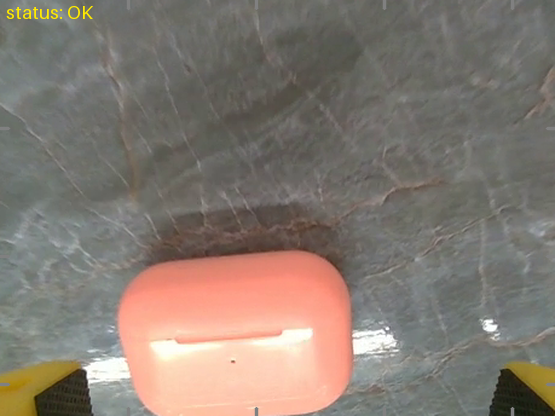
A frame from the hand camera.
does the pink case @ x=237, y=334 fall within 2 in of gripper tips Yes
